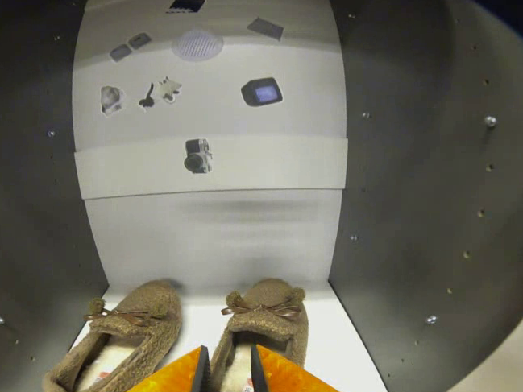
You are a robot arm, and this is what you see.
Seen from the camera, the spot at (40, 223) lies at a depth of 7.8 in.
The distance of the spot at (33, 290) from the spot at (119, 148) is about 8.2 in.
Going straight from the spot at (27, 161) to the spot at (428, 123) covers 13.7 in.
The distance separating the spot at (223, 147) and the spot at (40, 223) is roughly 8.8 in.
